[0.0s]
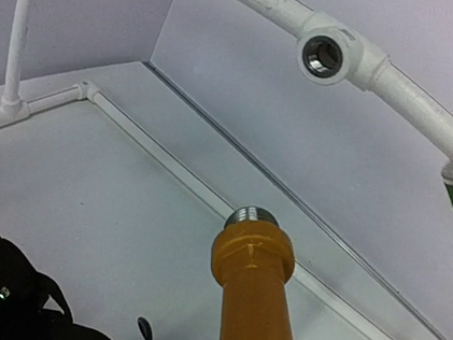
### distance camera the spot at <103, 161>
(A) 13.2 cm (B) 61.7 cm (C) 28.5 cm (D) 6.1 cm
(B) 61.7 cm

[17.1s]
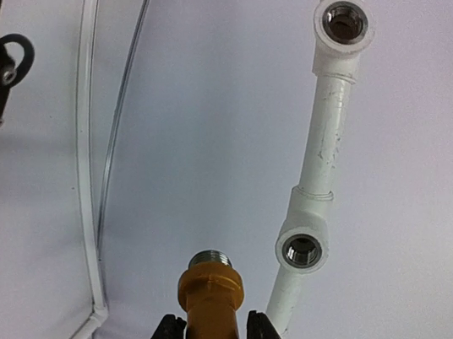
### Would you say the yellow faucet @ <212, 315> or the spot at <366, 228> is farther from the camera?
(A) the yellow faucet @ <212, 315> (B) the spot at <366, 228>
(B) the spot at <366, 228>

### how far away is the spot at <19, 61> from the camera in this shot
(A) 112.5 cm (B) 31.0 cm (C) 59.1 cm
(B) 31.0 cm

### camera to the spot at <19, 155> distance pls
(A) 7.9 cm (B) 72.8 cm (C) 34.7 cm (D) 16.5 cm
(C) 34.7 cm

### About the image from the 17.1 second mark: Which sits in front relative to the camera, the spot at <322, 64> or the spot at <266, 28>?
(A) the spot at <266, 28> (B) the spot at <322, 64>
(B) the spot at <322, 64>

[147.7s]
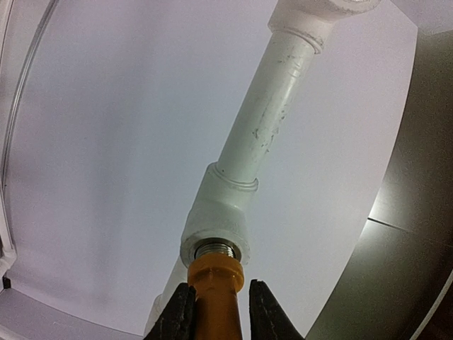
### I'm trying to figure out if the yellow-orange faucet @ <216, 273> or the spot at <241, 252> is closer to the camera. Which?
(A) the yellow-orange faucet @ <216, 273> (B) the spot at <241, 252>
(A) the yellow-orange faucet @ <216, 273>

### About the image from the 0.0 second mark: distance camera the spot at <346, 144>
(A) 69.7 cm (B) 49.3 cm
(A) 69.7 cm

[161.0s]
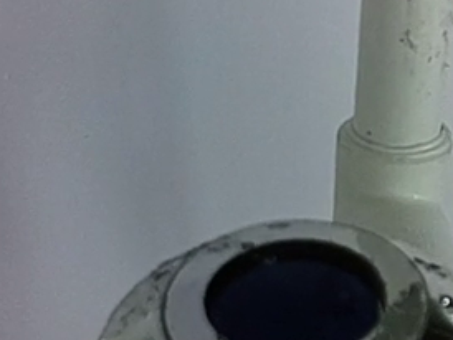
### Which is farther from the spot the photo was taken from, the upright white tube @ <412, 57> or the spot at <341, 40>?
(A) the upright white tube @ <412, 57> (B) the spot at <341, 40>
(B) the spot at <341, 40>

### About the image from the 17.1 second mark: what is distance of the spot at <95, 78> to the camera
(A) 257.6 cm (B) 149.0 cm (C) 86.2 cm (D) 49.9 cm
(D) 49.9 cm

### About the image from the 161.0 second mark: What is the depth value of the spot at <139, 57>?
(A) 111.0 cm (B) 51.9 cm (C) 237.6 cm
(B) 51.9 cm

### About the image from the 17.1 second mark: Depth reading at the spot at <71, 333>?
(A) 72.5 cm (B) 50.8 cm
(B) 50.8 cm

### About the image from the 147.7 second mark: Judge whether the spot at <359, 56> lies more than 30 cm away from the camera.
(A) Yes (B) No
(A) Yes

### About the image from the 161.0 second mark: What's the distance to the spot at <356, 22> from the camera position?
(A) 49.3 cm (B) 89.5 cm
(A) 49.3 cm

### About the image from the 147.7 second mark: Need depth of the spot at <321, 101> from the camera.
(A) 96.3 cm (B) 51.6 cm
(B) 51.6 cm

